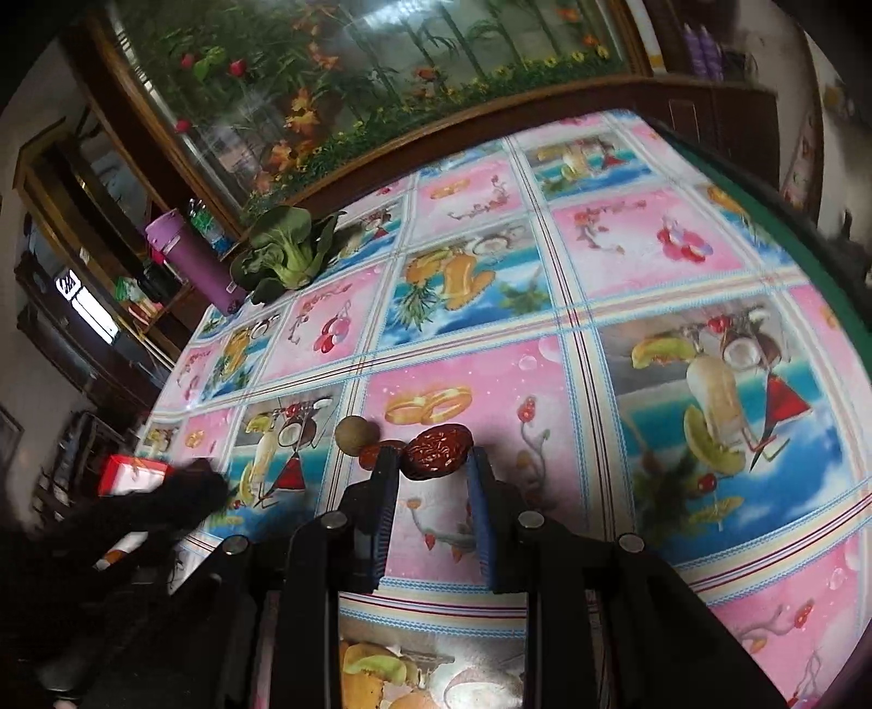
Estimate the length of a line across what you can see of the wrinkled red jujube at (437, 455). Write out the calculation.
True size ≈ 1.8 cm
Opposite edges: (428, 429), (444, 476)
Apparent size = √((444 - 428)² + (476 - 429)²) = 50 px
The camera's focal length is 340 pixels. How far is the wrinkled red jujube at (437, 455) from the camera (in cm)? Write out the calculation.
Distance = focal length · true size / apparent size = 340 · 1.8 / 50 = 12.2 cm
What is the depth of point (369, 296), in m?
0.282
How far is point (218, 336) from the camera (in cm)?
44.1
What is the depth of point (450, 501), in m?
0.143
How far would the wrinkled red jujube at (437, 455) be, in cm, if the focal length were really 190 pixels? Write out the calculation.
Distance = focal length · true size / apparent size = 190 · 1.8 / 50 = 6.8 cm
